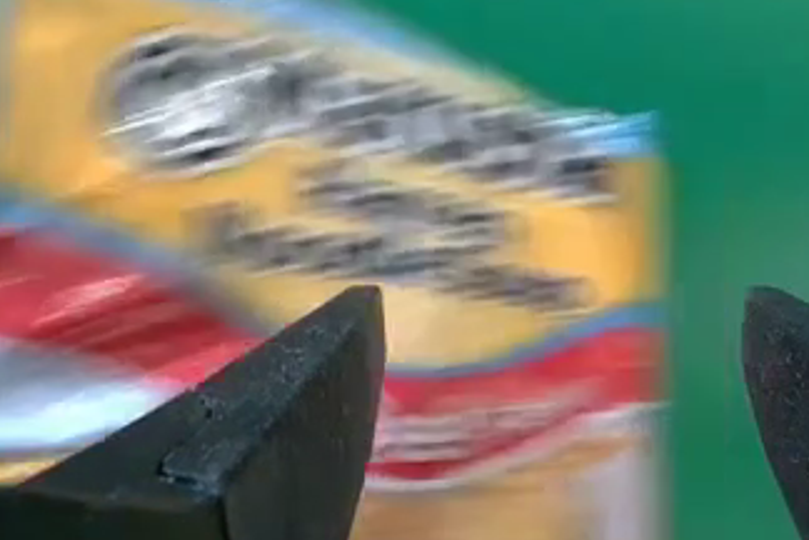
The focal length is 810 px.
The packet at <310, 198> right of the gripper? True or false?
False.
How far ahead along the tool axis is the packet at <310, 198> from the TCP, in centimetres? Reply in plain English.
For the fingertips to be even with the packet at <310, 198>, the arm must advance 4.7 centimetres.
